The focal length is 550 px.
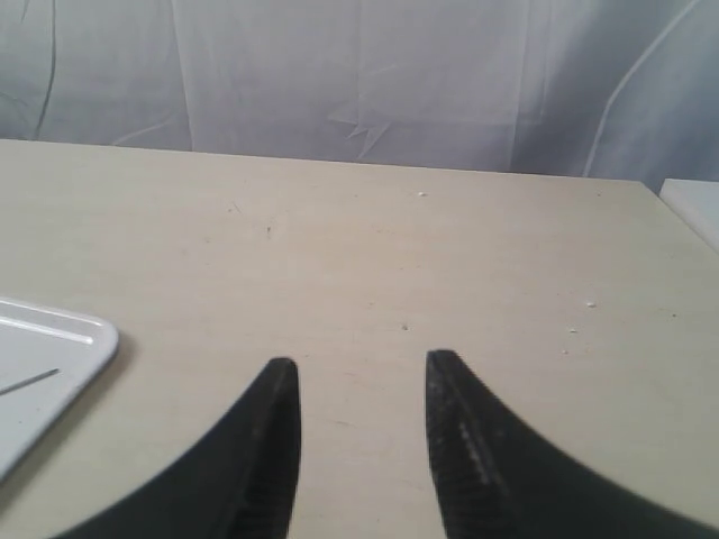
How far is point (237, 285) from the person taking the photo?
46.0 centimetres

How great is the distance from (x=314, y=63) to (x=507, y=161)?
1.041 ft

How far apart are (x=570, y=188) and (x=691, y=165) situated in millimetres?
277

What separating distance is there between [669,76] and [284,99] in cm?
52.6

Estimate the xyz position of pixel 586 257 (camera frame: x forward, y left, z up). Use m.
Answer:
(0.540, -0.222, -0.011)

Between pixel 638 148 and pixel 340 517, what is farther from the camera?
pixel 638 148

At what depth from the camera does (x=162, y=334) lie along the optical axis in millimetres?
402

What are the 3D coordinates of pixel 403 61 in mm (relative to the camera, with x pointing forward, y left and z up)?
(754, -62, 252)

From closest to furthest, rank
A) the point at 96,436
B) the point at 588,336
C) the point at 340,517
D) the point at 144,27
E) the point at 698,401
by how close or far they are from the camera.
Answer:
1. the point at 340,517
2. the point at 96,436
3. the point at 698,401
4. the point at 588,336
5. the point at 144,27

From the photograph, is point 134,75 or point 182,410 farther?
point 134,75

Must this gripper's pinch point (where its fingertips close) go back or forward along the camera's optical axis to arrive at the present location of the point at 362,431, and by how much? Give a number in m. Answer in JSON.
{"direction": "forward", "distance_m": 0.219}

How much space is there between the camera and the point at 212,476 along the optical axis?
7.4 cm

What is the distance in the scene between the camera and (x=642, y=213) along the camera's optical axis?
2.076 feet

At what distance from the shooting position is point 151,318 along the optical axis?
1.365ft

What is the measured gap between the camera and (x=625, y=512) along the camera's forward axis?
0.06 meters

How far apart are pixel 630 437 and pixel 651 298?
0.576 feet

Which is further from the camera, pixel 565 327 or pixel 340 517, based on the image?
pixel 565 327

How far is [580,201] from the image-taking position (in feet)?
2.13

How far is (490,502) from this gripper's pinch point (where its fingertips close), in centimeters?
5.2

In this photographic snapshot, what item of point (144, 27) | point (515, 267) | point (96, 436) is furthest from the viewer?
point (144, 27)

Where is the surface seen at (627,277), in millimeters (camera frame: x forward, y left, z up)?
(513, -248, -29)

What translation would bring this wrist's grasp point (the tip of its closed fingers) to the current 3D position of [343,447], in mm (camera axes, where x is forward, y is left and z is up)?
(209, 10, -85)

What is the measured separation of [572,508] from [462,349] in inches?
13.94

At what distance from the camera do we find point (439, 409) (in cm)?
10.3

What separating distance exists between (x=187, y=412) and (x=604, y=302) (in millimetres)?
348

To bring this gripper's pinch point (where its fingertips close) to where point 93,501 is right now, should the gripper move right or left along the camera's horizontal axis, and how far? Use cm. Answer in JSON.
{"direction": "left", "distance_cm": 13.9}

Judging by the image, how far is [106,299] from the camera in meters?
0.43
